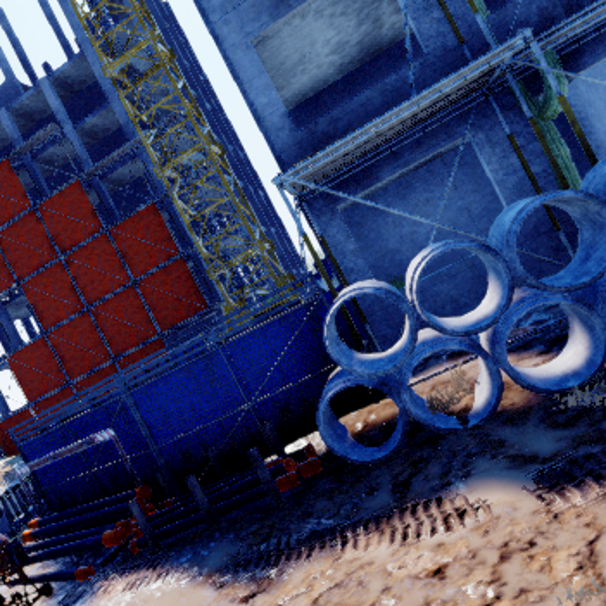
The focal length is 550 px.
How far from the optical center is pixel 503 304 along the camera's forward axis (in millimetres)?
7363

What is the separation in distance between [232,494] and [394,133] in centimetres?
728

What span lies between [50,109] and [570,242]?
4102 cm

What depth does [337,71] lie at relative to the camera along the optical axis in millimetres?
18790

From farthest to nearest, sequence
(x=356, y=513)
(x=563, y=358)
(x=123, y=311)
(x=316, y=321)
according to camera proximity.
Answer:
(x=123, y=311)
(x=316, y=321)
(x=563, y=358)
(x=356, y=513)

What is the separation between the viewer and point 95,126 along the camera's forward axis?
39.0 meters

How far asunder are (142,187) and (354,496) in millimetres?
38436

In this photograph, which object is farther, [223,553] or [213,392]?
[213,392]

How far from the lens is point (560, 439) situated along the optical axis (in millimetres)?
6351

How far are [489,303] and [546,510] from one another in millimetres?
3507

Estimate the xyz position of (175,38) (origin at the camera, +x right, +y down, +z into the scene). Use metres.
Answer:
(-11.36, -22.89, 47.84)

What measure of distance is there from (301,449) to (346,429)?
2.80 feet

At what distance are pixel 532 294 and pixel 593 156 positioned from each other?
2447 mm

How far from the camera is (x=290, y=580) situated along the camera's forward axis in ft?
19.3

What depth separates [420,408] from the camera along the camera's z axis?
787 centimetres

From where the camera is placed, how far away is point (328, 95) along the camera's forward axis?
1970 centimetres

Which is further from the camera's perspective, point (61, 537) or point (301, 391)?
point (61, 537)

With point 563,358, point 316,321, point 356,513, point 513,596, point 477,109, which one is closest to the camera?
point 513,596

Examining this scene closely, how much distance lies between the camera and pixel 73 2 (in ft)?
77.0

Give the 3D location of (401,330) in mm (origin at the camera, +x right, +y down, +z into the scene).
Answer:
(1977, 611, 12059)

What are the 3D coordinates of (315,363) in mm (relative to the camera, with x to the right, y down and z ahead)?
(142, 1015, 9209)

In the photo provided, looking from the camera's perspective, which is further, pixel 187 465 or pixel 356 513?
pixel 187 465

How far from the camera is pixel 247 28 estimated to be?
11966 millimetres
